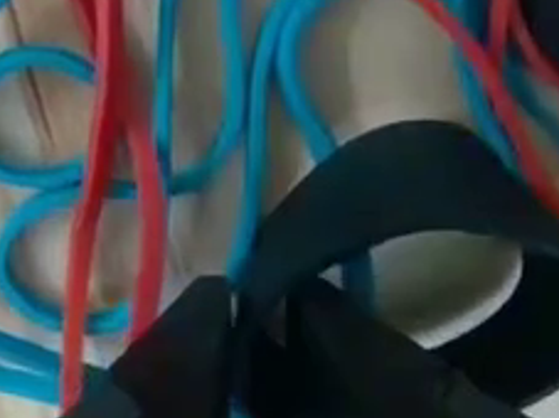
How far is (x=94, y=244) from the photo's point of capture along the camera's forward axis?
0.342ft

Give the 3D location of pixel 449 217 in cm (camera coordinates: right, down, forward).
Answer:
(1.9, 0.1, 9.3)

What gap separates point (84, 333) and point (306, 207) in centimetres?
3.7

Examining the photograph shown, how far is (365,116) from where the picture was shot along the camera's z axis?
106 millimetres

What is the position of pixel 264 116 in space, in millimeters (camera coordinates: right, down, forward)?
(-2, -12, 102)

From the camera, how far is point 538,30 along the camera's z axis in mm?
97

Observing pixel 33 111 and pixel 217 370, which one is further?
pixel 33 111

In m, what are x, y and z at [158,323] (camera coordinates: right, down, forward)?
(-0.013, 0.013, 0.088)

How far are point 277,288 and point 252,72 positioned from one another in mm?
27

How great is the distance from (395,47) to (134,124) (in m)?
0.034

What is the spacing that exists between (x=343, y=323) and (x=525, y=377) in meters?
0.040

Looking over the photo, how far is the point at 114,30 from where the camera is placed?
9.1cm

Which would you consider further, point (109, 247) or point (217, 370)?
point (109, 247)

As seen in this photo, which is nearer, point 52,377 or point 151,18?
point 151,18

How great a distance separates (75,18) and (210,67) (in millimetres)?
18

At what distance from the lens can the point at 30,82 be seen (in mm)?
97

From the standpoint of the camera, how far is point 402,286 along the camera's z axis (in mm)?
119

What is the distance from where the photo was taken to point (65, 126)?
0.331ft

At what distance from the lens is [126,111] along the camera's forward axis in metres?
0.098

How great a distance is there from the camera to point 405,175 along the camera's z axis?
0.324 feet
